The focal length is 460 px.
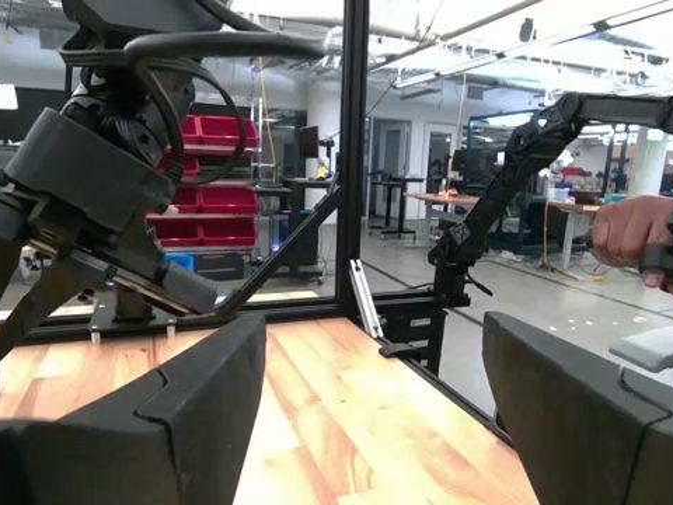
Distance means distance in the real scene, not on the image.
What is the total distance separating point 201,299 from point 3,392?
42.9 centimetres

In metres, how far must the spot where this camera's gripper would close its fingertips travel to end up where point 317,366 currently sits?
0.530

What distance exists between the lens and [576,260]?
530.0cm

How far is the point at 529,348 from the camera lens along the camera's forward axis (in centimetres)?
8.5

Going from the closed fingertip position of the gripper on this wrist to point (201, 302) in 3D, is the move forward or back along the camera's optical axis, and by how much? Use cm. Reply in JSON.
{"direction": "forward", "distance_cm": 14.9}

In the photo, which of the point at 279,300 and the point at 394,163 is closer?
the point at 279,300

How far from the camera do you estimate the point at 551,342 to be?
8.5cm

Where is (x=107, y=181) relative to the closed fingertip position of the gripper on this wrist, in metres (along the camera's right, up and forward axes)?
(-0.107, 0.050, 0.083)

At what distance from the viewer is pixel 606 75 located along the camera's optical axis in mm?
4976

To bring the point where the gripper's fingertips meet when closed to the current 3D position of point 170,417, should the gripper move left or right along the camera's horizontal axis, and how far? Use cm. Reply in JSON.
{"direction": "left", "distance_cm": 3.2}

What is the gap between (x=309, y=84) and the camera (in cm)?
467.9

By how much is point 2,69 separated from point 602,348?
5.121 metres

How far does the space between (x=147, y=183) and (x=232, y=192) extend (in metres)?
3.490

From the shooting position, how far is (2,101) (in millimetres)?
3548

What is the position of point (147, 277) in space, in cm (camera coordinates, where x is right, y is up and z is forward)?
(-10.2, -1.3, 24.5)

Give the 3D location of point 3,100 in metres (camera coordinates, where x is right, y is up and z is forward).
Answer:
(-2.620, 1.197, 3.548)

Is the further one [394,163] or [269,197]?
[394,163]

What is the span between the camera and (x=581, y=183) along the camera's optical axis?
16.662 ft

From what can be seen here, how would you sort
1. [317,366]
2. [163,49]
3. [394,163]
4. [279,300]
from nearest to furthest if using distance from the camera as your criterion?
[163,49], [317,366], [279,300], [394,163]

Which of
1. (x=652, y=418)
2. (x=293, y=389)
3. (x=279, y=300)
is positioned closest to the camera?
(x=652, y=418)

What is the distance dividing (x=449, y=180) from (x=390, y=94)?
3.828 ft

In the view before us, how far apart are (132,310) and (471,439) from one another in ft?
1.712

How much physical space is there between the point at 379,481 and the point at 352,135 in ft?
1.789

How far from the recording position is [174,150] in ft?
0.849

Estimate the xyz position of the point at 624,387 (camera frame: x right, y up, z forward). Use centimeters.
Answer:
(4.3, -2.0, 6.7)

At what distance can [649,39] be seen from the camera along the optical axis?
460.1cm

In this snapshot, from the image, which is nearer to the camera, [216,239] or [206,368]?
[206,368]
